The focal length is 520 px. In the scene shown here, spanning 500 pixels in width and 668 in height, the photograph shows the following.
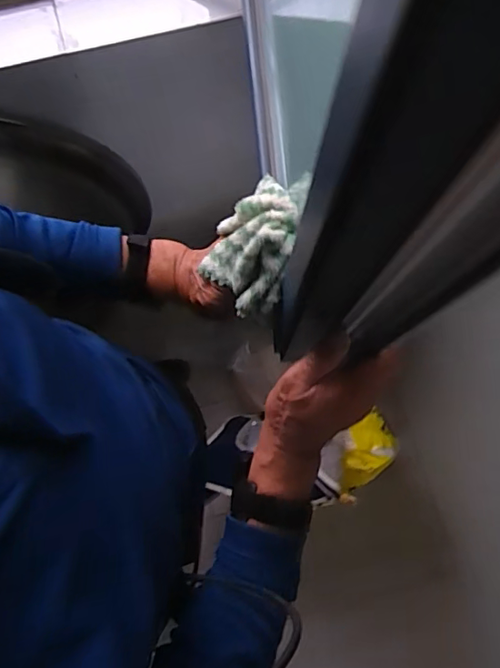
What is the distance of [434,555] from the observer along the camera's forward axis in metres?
1.440

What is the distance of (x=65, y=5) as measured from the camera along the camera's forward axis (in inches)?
28.89

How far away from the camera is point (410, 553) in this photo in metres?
1.461

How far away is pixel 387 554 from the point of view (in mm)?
1483

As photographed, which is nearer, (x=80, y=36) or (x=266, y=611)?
(x=266, y=611)

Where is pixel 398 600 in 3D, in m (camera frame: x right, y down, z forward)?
(0.393, 0.704, 1.387)

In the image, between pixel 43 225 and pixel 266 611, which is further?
pixel 43 225

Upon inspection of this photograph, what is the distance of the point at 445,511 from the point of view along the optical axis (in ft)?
4.960

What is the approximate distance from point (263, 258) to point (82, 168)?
1.937 ft

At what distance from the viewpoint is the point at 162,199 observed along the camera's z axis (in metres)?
1.014

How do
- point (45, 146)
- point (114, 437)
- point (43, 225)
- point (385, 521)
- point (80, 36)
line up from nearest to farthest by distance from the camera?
point (114, 437)
point (43, 225)
point (80, 36)
point (45, 146)
point (385, 521)

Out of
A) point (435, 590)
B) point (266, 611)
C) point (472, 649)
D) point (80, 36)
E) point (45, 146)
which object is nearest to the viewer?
point (266, 611)

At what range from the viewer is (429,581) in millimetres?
1402

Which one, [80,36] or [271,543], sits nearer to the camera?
[271,543]

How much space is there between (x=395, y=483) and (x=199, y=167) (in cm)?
114.3

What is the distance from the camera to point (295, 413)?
1.440 ft

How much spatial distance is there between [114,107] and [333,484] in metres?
0.773

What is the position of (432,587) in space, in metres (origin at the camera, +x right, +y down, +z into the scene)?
(0.484, 0.672, 1.392)

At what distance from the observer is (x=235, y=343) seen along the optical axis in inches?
54.73

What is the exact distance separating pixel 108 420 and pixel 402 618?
4.269ft

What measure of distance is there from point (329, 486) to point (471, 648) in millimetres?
624

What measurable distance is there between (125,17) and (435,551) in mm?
1437

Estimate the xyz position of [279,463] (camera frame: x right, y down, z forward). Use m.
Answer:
(0.025, 0.111, 0.449)
